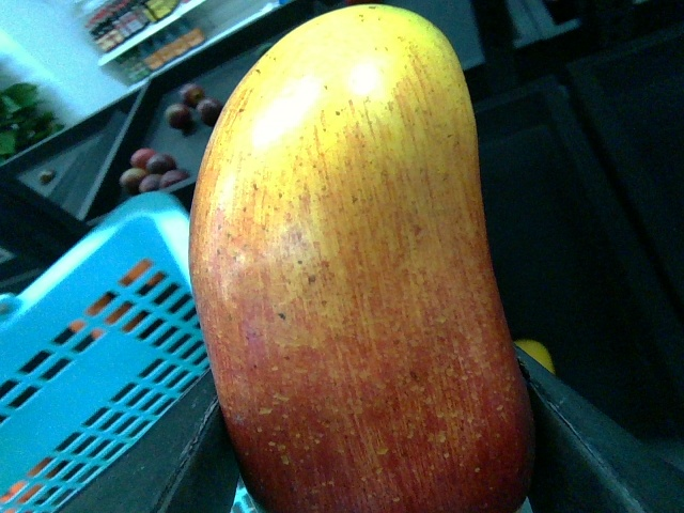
How far from the camera would you say the mango at <353, 267> is? Give it in inches. Just the number.
2.4
Between the spot at <415, 280> and the mango at <353, 267>, how far is it? Give it in inches. Just the number.
0.4
the depth at the spot at <156, 323>? Give it in inches. Just the number.
13.5
Distance, the spot at <378, 367> to the spot at <156, 323>? Give it in inches. Just the number.
12.7
